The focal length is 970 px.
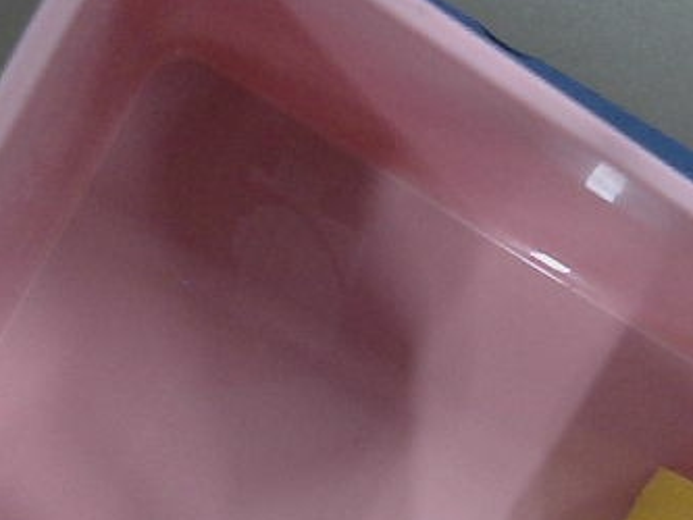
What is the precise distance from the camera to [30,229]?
0.640 feet

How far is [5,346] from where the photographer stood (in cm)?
22.4

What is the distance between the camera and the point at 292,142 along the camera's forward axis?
233 mm

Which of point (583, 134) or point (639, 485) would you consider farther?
point (639, 485)

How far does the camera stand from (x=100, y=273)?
0.227 metres

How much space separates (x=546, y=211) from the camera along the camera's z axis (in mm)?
194

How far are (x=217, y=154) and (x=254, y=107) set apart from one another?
0.014 meters

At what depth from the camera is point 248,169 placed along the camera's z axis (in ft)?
0.759

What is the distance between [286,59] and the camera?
18.8cm

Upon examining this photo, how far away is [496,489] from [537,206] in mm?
89

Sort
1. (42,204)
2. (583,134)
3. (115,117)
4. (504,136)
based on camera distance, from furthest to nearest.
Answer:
1. (115,117)
2. (42,204)
3. (504,136)
4. (583,134)

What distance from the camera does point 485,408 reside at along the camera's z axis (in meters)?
0.247

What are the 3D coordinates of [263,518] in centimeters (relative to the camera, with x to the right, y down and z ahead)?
(-2.1, 6.5, 23.9)

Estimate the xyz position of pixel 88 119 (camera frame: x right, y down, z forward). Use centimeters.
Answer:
(-5.1, -2.8, 19.2)

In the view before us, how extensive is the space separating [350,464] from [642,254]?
9.5 cm

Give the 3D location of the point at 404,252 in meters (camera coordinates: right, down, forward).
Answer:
(0.014, -0.002, 0.240)

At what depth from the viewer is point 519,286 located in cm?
24.6

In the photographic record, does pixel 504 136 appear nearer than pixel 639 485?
Yes

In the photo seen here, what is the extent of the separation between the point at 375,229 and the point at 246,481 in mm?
70

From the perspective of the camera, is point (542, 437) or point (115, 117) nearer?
point (115, 117)

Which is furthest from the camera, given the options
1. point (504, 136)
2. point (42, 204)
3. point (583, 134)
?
point (42, 204)

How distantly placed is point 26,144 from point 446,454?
0.470 feet

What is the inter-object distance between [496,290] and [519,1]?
0.072m
